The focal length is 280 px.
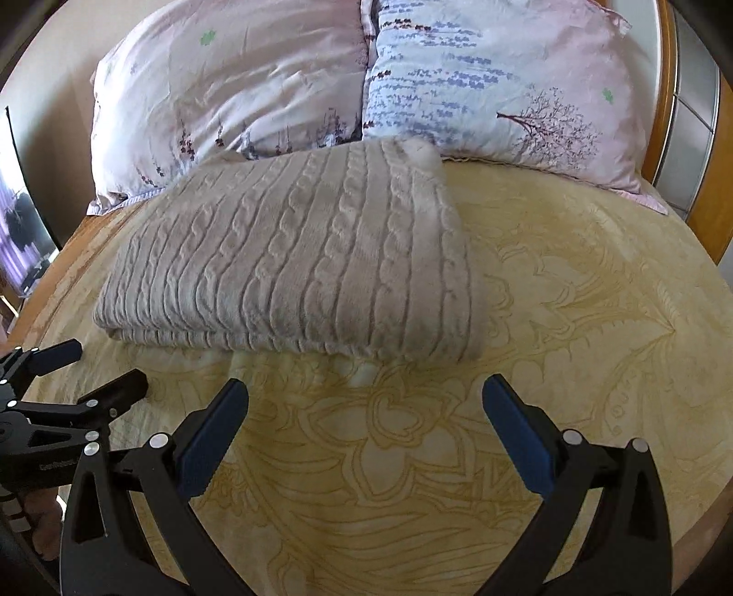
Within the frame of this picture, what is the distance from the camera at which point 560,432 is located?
64 mm

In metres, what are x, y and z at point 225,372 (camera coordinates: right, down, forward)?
(-0.076, 0.040, 0.136)

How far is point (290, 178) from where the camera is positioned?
0.17m

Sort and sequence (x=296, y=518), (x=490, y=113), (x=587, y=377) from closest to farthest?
(x=296, y=518), (x=587, y=377), (x=490, y=113)

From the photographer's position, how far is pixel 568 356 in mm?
125

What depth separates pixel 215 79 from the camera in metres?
0.24

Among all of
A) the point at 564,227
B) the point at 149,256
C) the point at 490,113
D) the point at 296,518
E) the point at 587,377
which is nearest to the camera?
the point at 296,518

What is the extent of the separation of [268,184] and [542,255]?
20.0 centimetres

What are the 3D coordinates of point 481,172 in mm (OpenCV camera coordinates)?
(128, -139, 272)

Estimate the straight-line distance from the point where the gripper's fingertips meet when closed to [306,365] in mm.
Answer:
32

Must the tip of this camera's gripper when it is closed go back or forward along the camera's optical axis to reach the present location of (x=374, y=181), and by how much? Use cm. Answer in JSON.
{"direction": "forward", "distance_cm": 4.0}

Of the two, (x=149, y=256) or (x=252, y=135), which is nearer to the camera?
(x=149, y=256)

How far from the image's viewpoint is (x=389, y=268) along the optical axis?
119 mm

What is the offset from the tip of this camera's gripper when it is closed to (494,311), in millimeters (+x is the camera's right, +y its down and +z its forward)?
(73, -29, 21)

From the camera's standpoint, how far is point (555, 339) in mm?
134

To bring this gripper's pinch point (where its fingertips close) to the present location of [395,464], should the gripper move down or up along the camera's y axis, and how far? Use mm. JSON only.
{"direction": "down", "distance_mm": 32}

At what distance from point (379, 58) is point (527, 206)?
24.5 cm

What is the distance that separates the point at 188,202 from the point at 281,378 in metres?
0.14

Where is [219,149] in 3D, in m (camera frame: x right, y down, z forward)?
(-0.193, -0.196, 0.299)

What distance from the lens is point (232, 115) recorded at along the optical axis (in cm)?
27.2

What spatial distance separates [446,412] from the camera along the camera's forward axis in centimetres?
11.6

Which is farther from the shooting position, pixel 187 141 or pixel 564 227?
pixel 187 141

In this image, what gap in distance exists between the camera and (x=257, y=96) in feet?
0.87

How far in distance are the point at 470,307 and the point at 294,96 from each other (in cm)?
31.8

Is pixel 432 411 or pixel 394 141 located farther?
pixel 394 141

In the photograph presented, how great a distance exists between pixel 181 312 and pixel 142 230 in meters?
0.09

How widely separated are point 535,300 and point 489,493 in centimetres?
11.7
